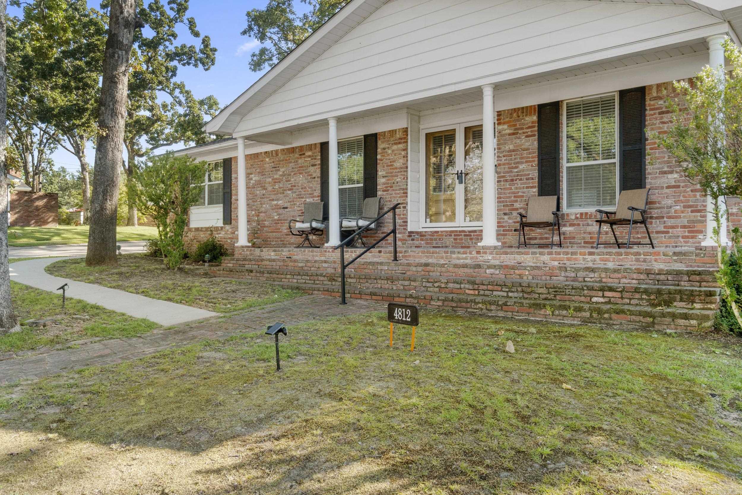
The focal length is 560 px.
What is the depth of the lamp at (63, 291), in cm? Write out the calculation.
Edge pixels: (58, 286), (65, 308)
True size ≈ 30.6 cm
Size in pixels = sqrt((65 - 58)^2 + (308 - 286)^2) = 23 px
Depth = focal length * true size / size in pixels = 560 * 30.6 / 23 = 745.0 cm
